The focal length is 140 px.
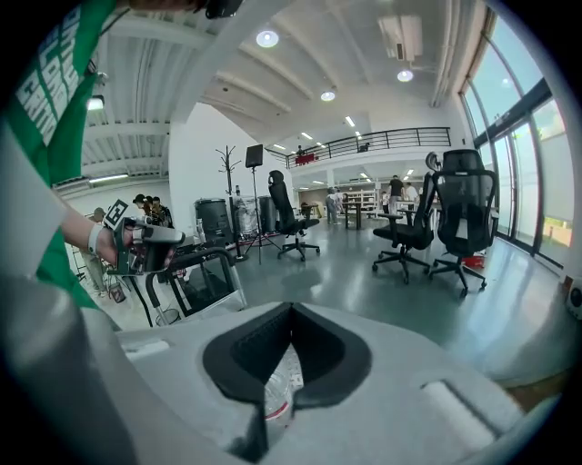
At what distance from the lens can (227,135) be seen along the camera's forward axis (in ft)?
8.802

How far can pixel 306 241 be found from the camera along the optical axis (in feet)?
9.034

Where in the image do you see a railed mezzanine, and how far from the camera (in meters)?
(382, 141), 4.145 meters

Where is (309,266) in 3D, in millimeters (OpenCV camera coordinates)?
(197, 386, 1645)

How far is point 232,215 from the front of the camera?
1.906 metres

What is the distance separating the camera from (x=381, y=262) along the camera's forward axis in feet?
4.367

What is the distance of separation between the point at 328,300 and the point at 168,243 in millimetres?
1093

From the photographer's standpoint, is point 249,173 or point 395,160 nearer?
point 249,173

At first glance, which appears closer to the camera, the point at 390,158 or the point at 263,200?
the point at 263,200

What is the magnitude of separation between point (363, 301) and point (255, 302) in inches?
34.18

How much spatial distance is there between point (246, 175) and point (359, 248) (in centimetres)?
305.7

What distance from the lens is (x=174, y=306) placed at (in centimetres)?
128.4

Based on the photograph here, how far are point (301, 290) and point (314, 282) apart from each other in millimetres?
163

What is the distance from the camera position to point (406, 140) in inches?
143.65

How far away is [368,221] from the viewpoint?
14.615ft

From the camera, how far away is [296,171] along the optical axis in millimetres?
6527

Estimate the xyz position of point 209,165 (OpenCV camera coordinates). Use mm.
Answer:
(-1600, -1326, 2216)

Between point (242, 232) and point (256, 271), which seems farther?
point (242, 232)
